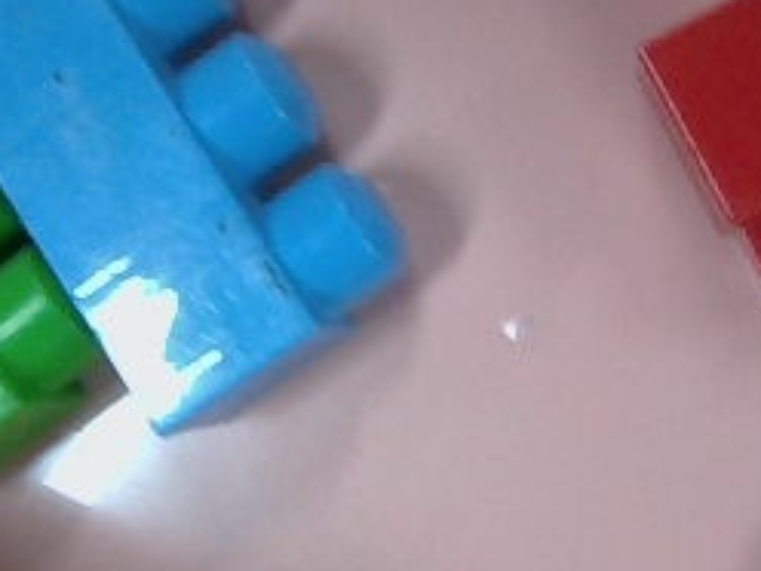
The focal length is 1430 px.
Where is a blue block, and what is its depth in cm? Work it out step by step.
Pixel: (136, 127)
Edges: (31, 239), (291, 70)
Apparent size = sqrt((291 - 31)**2 + (239 - 70)**2) = 310 px
Real size ~ 6.0 cm
Distance from the camera = focal length * real size / apparent size = 1430 * 6.0 / 310 = 27.7 cm
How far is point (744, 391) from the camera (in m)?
0.29
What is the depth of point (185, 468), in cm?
30.7
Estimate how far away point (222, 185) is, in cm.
27.3
